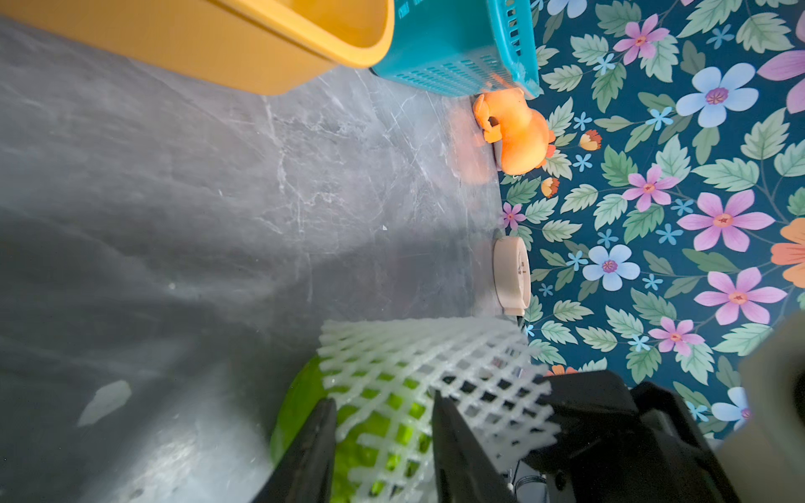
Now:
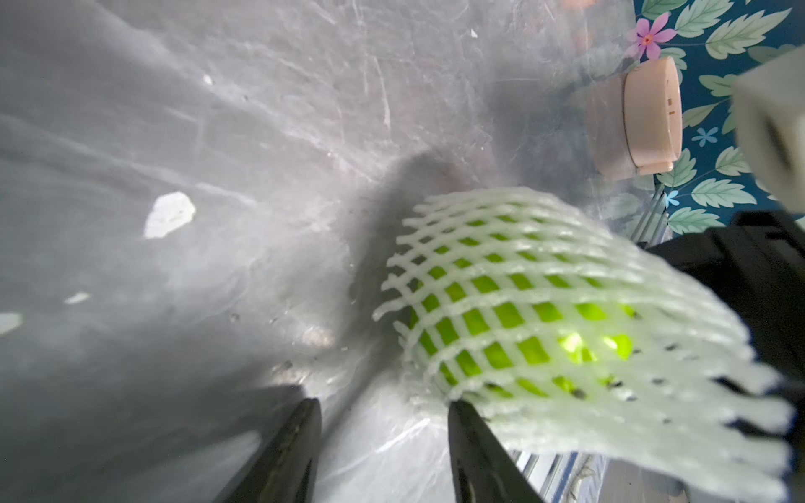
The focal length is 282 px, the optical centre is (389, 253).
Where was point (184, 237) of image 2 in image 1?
[112, 420]
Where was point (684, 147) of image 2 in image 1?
[534, 295]
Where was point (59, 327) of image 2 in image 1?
out of view
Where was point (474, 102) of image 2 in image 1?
[379, 276]
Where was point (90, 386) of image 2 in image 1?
out of view
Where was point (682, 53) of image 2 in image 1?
[530, 231]
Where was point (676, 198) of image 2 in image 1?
[532, 330]
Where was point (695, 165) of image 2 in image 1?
[542, 308]
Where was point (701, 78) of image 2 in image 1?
[541, 250]
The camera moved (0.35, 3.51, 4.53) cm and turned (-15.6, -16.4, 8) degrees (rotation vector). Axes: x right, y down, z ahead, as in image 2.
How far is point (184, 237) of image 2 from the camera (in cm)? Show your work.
Same point in image 1: (112, 420)
Lens distortion: small, but non-square pixels can throw off triangulation
Depth ≈ 7.6 cm
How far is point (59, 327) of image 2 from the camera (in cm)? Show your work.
Same point in image 1: out of view, so can't triangulate
Depth ≈ 6.2 cm
